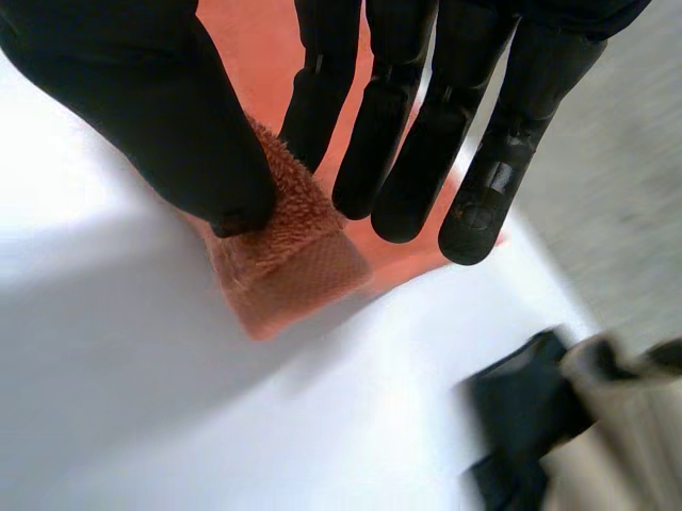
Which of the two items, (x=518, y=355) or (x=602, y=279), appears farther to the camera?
(x=602, y=279)

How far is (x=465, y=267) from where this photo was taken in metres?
0.35

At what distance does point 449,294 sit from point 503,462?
0.12m

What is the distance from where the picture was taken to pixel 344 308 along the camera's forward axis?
0.731 ft

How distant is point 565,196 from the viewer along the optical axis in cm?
54.0

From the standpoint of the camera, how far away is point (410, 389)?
227mm

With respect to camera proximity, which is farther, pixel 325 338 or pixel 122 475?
pixel 325 338

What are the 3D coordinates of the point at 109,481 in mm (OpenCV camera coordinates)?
(-66, 66, 119)

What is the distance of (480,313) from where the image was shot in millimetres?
329

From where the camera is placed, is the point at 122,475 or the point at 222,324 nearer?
the point at 122,475

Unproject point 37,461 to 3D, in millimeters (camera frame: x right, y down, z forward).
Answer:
(-80, 56, 111)

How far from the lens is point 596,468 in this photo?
6.88 inches

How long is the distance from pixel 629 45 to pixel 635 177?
5.87 inches

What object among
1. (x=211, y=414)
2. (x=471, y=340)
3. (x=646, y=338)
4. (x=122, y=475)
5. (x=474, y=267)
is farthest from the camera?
(x=646, y=338)

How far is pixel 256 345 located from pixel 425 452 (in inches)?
4.19

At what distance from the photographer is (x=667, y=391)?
6.28 inches

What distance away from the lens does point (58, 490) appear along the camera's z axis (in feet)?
0.37

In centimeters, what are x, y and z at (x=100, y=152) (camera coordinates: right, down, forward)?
(-9.7, -4.1, 17.1)

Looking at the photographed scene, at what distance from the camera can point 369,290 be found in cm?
24.5

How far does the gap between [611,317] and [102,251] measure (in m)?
0.59

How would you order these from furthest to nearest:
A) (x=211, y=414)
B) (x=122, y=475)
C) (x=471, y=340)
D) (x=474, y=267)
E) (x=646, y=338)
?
(x=646, y=338)
(x=474, y=267)
(x=471, y=340)
(x=211, y=414)
(x=122, y=475)

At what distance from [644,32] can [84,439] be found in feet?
2.01

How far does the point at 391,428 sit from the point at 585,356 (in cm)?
16.5
